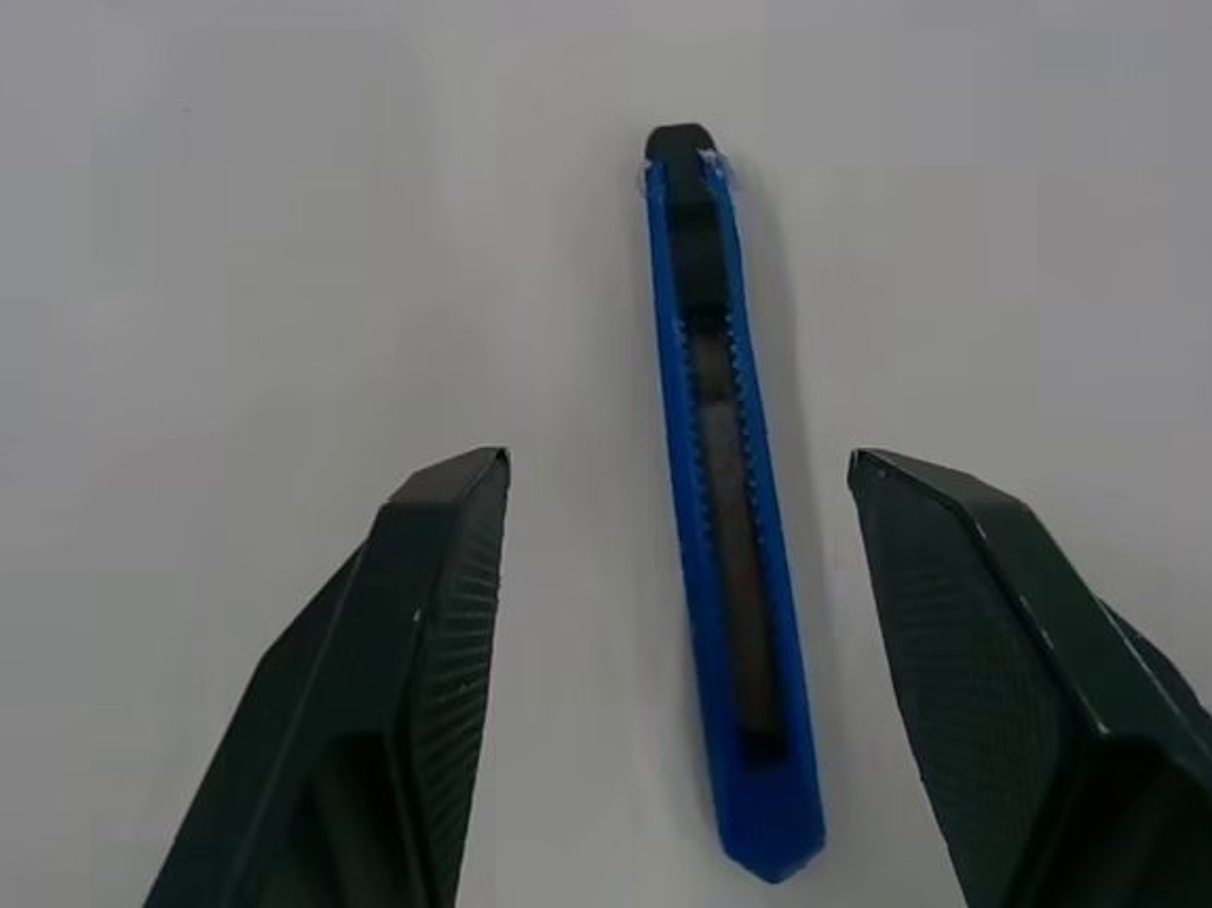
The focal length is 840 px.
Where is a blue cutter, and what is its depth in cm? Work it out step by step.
Pixel: (725, 509)
Opposite edges: (674, 510), (775, 496)
Apparent size = sqrt((775 - 674)**2 + (510 - 496)**2) = 102 px
True size ~ 1.5 cm
Distance from the camera = focal length * true size / apparent size = 840 * 1.5 / 102 = 12.4 cm
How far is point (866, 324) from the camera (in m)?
0.134
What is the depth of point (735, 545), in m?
0.121
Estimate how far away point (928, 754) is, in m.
0.081
